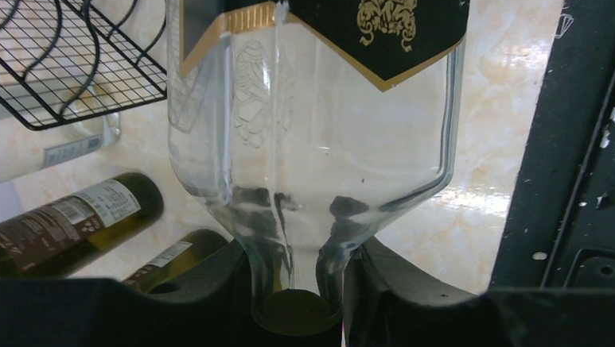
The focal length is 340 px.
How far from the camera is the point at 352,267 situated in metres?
0.104

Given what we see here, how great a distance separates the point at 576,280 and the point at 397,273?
0.255m

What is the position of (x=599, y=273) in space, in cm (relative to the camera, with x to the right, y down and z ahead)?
(21.2, 7.3, 24.7)

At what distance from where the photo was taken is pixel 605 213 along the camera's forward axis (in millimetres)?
238

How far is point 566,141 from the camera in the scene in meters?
0.238

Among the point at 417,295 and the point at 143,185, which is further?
the point at 143,185

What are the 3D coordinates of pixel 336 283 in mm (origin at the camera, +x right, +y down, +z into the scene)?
(9, 33, 101)

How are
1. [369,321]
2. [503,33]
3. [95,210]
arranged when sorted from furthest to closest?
[95,210] → [503,33] → [369,321]

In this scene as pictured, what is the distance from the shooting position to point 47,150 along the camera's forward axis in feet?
1.097

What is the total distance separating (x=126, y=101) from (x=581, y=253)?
0.454m

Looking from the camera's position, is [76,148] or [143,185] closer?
[76,148]

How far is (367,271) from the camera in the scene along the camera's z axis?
89mm

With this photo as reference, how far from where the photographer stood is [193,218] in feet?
1.354

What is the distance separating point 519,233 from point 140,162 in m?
0.405

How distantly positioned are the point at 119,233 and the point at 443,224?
0.328 meters

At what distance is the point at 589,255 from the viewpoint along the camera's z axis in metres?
0.251

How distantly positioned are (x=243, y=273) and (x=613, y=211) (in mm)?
271

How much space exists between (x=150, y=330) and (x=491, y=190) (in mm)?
277

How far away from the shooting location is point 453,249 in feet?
0.967

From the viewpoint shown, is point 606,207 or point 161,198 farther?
point 161,198

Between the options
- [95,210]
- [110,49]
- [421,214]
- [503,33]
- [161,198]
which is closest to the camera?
[503,33]

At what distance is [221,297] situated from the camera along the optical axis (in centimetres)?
6.7

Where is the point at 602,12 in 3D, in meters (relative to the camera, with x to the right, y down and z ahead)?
(0.179, -0.098, 0.209)
